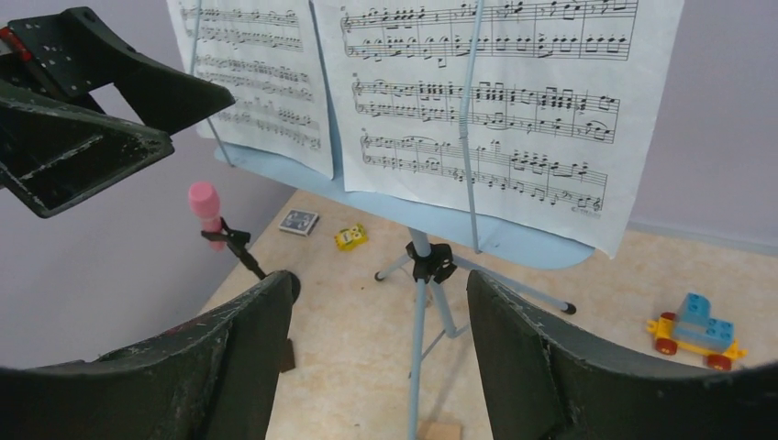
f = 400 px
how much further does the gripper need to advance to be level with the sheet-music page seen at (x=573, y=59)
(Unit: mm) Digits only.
101
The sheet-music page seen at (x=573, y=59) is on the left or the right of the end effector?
right
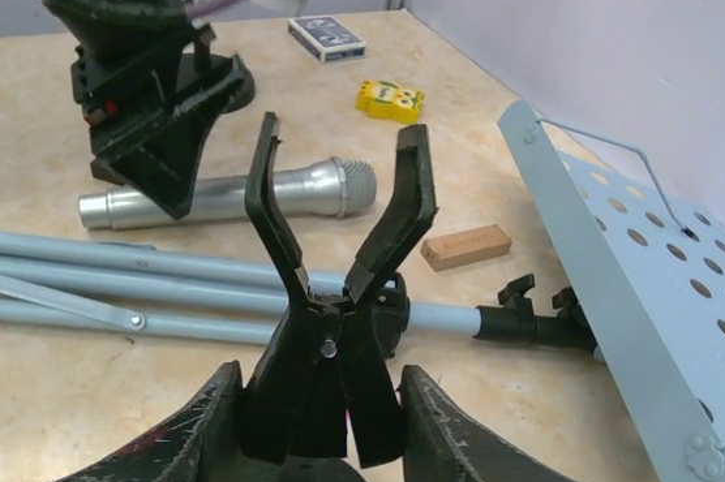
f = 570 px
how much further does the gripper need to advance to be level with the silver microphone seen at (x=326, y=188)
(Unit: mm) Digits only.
284
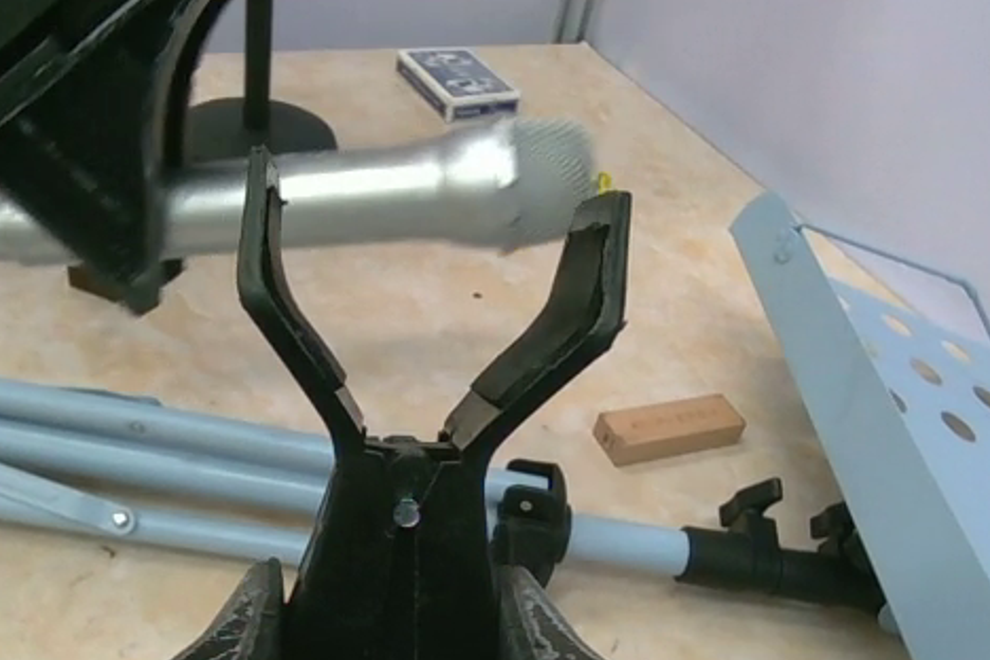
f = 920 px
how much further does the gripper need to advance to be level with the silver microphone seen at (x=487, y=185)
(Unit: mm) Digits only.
197
